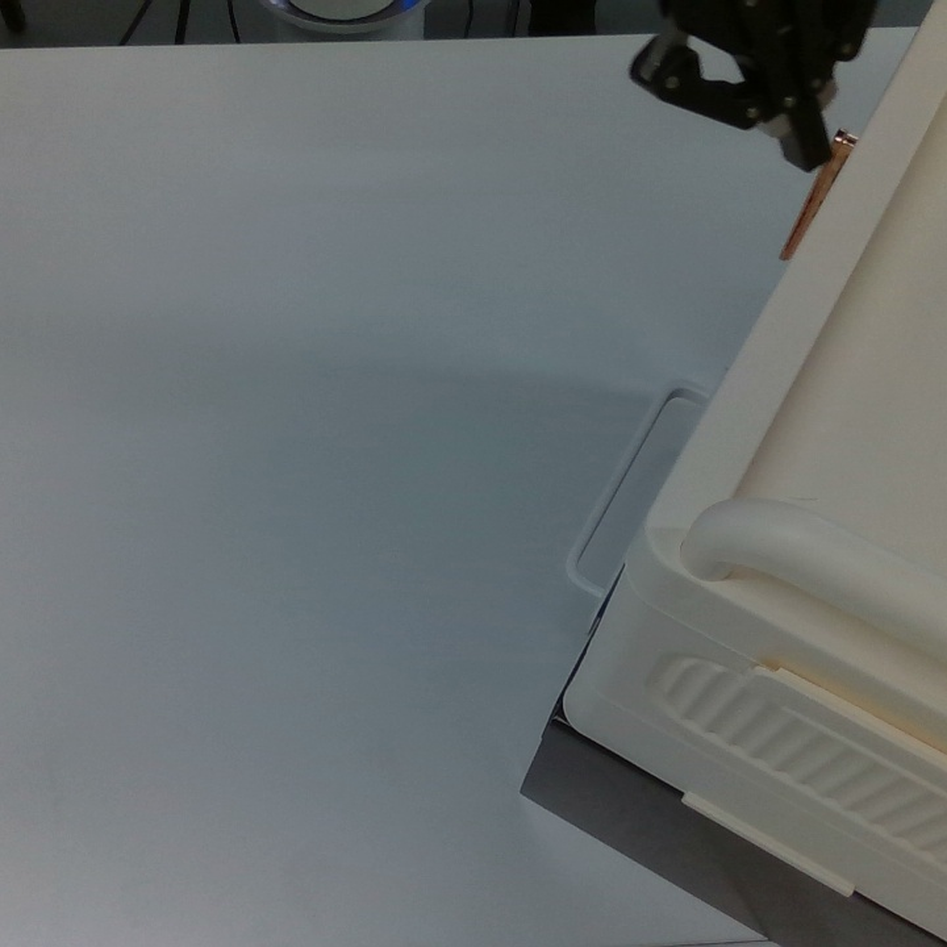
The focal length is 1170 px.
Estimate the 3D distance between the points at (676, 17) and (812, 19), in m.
0.061
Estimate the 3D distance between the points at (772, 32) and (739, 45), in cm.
1.4
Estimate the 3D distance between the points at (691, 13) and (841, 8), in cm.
9.2
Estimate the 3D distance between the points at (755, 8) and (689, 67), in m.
0.035
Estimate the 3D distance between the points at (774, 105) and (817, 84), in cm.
2.2
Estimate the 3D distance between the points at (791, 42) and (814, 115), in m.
0.037
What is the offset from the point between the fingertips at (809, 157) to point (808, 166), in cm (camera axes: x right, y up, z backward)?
-0.4, -0.7, 1.0
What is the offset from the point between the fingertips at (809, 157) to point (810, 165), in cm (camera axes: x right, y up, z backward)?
-0.3, -0.7, 1.1
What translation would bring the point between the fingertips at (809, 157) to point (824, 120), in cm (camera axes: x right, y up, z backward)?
-0.1, 1.1, 2.3
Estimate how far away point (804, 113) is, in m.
0.541
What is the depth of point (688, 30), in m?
0.498
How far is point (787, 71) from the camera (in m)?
0.523
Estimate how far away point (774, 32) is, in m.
0.504
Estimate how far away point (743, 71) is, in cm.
53.9
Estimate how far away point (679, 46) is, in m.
0.506
